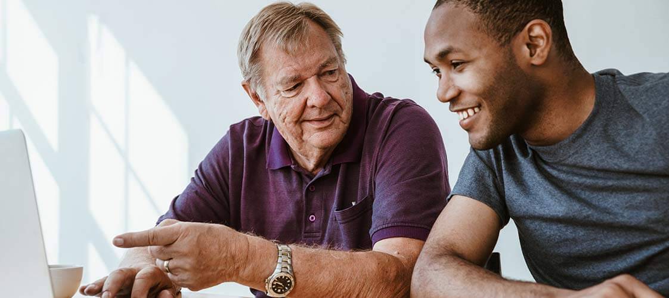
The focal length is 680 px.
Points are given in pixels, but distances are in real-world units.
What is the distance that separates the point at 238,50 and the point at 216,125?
1446 mm

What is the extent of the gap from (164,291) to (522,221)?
0.82 m

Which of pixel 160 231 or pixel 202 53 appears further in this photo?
pixel 202 53

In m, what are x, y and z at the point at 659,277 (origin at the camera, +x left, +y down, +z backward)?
(-0.66, 0.26, -1.38)

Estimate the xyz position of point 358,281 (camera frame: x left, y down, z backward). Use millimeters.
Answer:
(-51, 288, -1489)

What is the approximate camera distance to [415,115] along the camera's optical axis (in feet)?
6.21

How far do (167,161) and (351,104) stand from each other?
6.08 ft

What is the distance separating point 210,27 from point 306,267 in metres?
2.26

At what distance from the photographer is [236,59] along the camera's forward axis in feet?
11.2

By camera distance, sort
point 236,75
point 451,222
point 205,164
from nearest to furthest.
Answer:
point 451,222, point 205,164, point 236,75

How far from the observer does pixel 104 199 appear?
12.1 ft

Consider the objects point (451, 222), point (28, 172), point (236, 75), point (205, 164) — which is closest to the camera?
point (28, 172)

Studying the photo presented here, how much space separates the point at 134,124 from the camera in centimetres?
362

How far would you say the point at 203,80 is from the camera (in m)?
3.48

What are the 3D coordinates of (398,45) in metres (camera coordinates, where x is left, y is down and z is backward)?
(-0.29, -0.47, -3.09)

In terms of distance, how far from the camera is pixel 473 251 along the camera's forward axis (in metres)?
1.49

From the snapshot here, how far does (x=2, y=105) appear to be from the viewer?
12.5 feet

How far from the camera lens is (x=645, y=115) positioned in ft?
4.45

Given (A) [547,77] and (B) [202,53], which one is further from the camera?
(B) [202,53]

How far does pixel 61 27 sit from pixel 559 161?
312cm

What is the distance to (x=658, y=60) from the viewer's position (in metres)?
2.66

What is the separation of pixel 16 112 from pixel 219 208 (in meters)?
2.29

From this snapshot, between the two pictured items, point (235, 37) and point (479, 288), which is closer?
point (479, 288)
